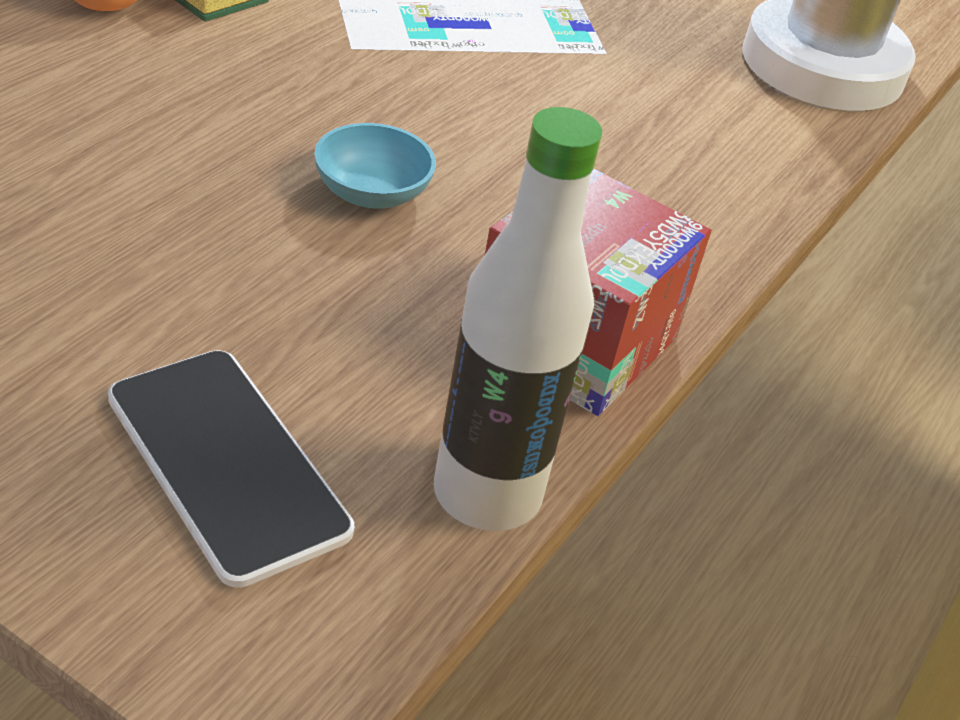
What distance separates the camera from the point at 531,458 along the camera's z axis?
2.147 ft

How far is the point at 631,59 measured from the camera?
3.519 ft

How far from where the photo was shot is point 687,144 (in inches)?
38.98

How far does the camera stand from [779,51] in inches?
41.29

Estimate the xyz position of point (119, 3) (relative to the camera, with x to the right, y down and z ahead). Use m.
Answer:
(-0.272, -0.269, 0.992)

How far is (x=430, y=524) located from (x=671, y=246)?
0.211m

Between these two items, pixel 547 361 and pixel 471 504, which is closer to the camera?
pixel 547 361

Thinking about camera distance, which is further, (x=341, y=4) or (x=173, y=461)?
(x=341, y=4)

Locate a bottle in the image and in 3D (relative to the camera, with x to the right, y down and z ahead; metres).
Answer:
[521, 336], at (0.019, -0.011, 0.595)

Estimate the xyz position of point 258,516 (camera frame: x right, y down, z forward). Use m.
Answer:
(-0.112, 0.079, 0.662)

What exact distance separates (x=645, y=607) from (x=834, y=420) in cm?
49.8

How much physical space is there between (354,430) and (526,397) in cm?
14.1

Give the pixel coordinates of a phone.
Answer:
(230, 467)

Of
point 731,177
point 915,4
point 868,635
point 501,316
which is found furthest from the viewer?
point 868,635

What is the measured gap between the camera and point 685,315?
0.841 m

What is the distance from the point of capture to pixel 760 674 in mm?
1614

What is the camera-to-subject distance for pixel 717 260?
0.888 meters

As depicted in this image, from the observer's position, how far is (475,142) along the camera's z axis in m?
0.952

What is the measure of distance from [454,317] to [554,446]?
0.167m
